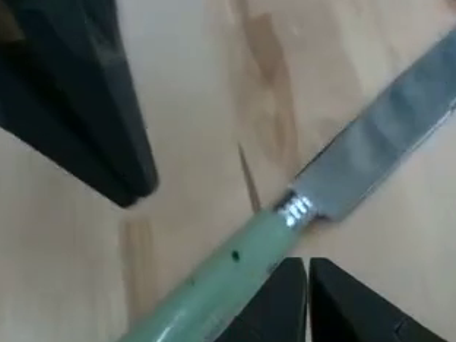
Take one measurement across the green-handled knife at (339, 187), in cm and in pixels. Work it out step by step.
Actual size ≈ 2.0 cm
Opposite edges: (312, 159), (357, 206)
Size in pixels = √((357 − 312)² + (206 − 159)²) = 65 px
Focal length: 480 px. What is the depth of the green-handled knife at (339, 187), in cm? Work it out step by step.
Depth = focal length × actual size ÷ size in pixels = 480 × 2.0 ÷ 65 = 14.8 cm
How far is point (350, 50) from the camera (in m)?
0.16
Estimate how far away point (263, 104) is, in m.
0.16
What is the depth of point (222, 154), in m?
0.16
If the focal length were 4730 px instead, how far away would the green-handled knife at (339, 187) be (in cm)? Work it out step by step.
Depth = focal length × actual size ÷ size in pixels = 4730 × 2.0 ÷ 65 = 145.5 cm
